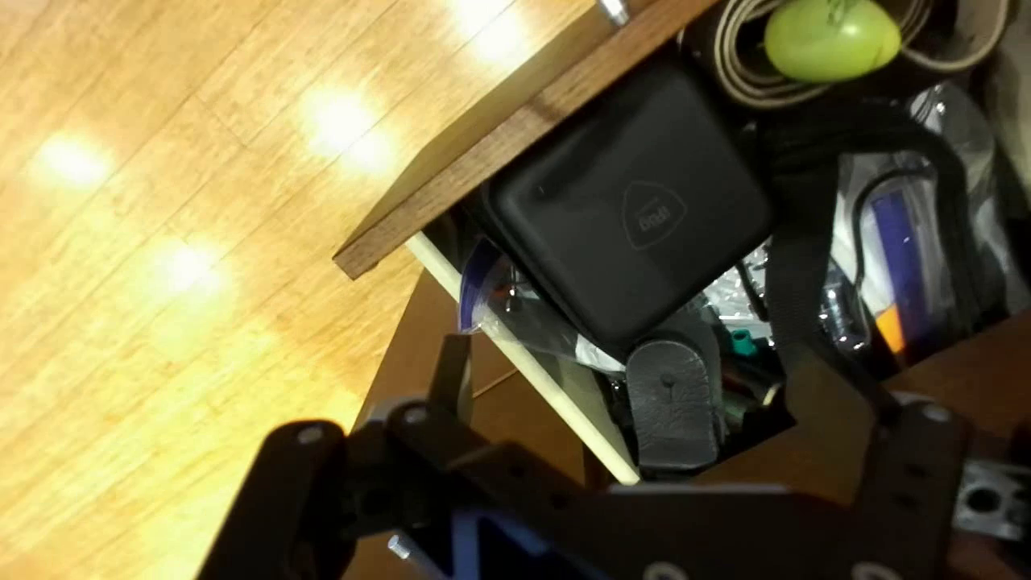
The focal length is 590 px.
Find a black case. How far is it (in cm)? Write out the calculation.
Location: (627, 169)
Endpoints: (540, 283), (726, 128)
Size in pixels = √((726 - 540)² + (283 - 128)²) = 242 px
True size ≈ 11.8 cm
Depth = focal length · true size / size in pixels = 590 · 11.8 / 242 = 28.8 cm
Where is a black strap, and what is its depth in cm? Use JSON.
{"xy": [801, 250], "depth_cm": 31.2}
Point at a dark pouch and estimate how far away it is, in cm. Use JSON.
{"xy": [669, 410], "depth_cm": 35.7}
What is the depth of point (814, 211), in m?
0.296
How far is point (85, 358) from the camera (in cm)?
153.6
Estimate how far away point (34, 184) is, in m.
1.331
